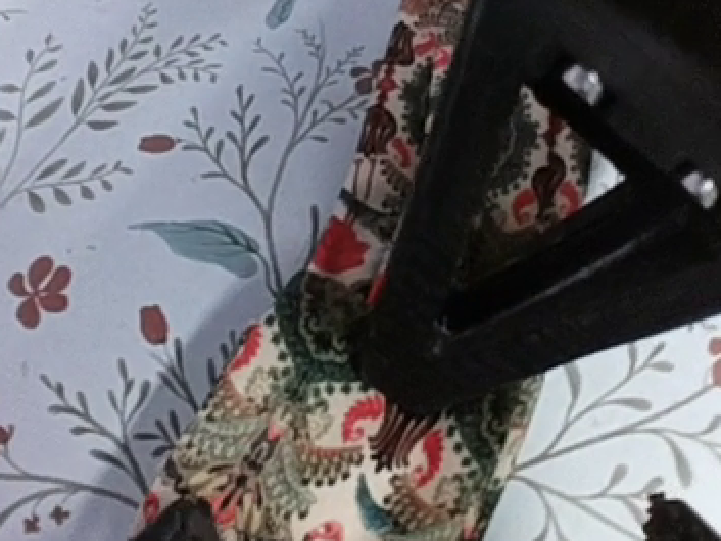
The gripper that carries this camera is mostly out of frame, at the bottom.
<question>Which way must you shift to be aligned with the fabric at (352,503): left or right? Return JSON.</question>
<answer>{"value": "left"}</answer>
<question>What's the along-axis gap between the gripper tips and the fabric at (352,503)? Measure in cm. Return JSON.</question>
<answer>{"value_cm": 1.0}</answer>
